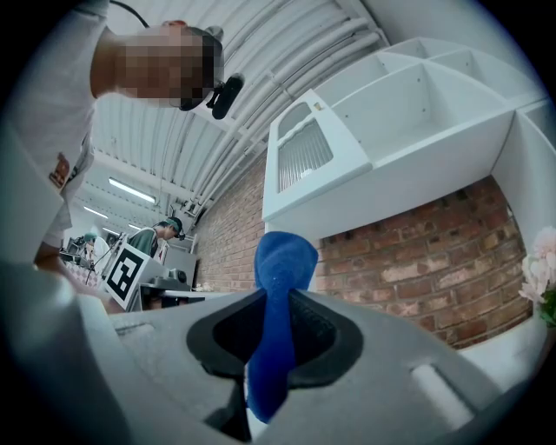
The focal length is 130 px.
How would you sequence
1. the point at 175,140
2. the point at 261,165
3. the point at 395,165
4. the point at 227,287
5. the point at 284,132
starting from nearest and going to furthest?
the point at 395,165 < the point at 284,132 < the point at 227,287 < the point at 261,165 < the point at 175,140

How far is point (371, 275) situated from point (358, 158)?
389 mm

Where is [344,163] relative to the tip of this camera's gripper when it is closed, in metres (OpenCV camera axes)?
(0.135, -0.168, 0.124)

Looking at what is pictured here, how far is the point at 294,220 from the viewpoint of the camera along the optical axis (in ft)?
1.246

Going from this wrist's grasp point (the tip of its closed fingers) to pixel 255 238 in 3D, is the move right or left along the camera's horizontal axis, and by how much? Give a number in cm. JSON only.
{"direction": "left", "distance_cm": 16.9}

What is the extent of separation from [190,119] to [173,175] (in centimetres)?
138.8

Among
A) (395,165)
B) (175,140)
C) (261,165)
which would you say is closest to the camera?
(395,165)

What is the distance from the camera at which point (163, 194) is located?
2587 millimetres

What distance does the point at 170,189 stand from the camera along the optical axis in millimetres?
2292

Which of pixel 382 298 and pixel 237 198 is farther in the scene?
pixel 237 198

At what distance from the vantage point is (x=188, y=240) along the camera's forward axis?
2.535 meters

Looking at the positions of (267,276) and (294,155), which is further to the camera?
(294,155)

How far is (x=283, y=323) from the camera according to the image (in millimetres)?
94

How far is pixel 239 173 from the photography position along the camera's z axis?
1835 millimetres

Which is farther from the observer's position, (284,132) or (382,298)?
(284,132)

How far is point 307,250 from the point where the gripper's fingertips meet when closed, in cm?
4.9

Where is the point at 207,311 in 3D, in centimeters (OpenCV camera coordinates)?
(-4.1, 5.0, 6.0)

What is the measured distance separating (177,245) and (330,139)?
3627 millimetres

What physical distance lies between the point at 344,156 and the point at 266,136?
140.8 centimetres

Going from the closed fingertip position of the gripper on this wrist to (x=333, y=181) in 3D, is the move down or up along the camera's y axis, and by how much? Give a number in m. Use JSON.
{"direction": "up", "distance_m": 0.134}

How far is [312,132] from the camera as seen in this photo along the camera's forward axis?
359 millimetres

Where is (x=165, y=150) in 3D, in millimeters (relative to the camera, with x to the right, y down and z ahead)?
(-1935, -1221, 1648)

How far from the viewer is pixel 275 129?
0.574 metres

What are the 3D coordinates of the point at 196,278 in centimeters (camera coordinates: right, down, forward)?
(-134.0, 91.1, 183.4)

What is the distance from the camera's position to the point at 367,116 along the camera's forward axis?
342mm

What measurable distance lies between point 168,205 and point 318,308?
14.171 ft

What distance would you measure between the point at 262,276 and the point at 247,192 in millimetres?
1380
